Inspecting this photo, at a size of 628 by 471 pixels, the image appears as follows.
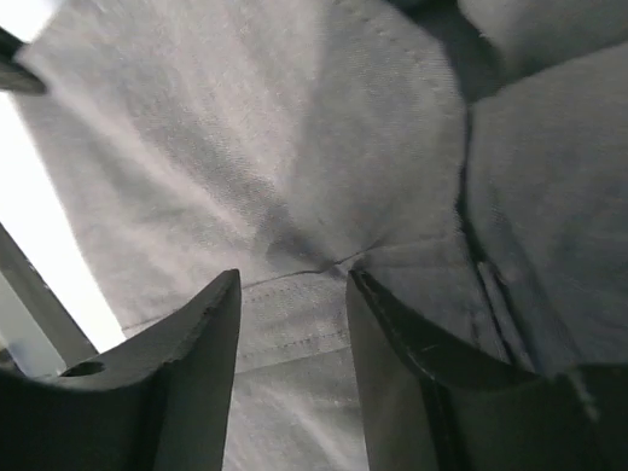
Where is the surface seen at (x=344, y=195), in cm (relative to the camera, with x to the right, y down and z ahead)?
(0.9, -1.2, 14.0)

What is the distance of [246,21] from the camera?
0.139 meters

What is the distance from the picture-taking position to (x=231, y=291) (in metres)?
0.129

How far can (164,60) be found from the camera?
168 mm

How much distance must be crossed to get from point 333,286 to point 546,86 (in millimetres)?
86

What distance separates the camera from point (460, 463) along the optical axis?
5.9cm

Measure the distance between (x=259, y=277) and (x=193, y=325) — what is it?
7.4cm

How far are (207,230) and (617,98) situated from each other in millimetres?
138

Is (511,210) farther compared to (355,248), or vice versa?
(355,248)

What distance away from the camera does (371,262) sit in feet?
0.471

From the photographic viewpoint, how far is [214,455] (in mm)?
107

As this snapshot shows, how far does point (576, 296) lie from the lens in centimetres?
11.2

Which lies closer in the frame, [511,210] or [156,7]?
[511,210]

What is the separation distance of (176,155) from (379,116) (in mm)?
87

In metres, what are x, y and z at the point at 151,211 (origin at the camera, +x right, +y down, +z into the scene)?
(-0.070, -0.010, 0.200)

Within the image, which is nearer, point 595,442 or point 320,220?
point 595,442

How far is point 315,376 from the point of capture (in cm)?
17.2
